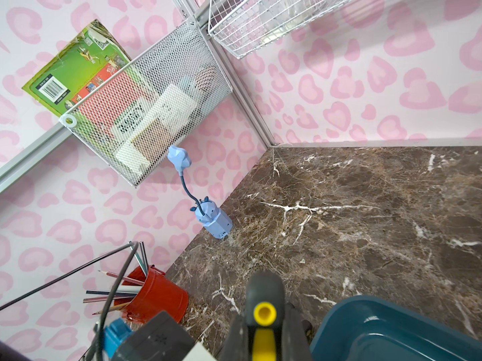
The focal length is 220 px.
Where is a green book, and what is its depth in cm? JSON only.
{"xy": [75, 66], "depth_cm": 44.5}
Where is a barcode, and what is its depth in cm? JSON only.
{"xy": [53, 90], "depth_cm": 43.7}
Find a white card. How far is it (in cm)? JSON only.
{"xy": [132, 120], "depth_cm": 50.3}
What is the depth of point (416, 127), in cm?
44.3
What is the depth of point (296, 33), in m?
0.475
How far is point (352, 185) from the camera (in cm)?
45.3
